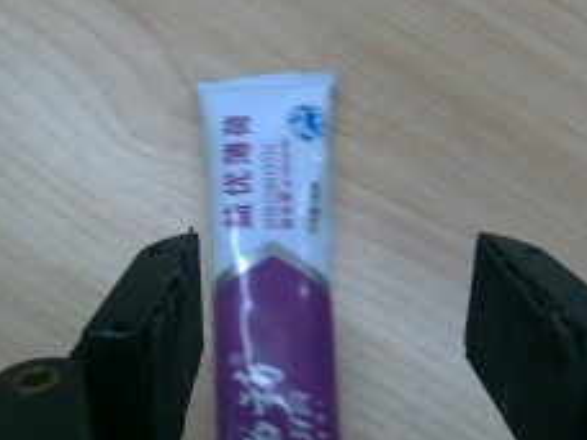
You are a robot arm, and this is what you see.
Let me know the depth of the point at (547, 57).

about 20.4 cm

Depth of the point at (111, 73) from the viewer?

about 19.4 cm

Depth reading at the point at (446, 364)?

about 17.2 cm

Range to the point at (171, 106)?

about 19.1 cm

What's the distance between the point at (171, 106) and the point at (111, 73)?

about 2.4 cm

Find the depth of the point at (42, 68).

about 19.3 cm

What distance separates the point at (451, 248) from the camera?

about 18.2 cm

